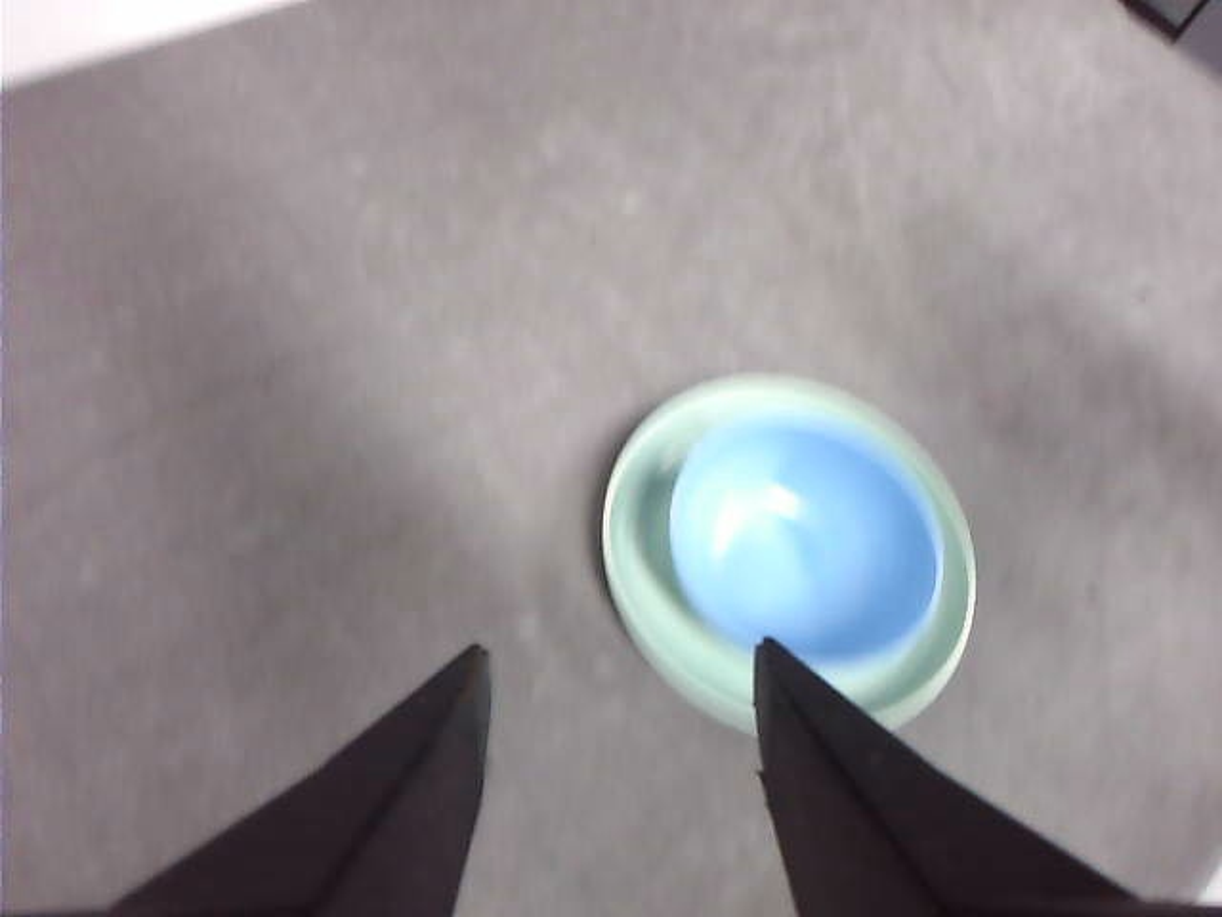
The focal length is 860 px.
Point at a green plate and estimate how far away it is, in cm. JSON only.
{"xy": [707, 667], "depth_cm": 43.8}
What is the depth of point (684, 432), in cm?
48.7
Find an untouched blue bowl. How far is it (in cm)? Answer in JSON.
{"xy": [804, 533], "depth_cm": 48.2}
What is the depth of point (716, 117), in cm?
64.7
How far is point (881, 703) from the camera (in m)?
0.44
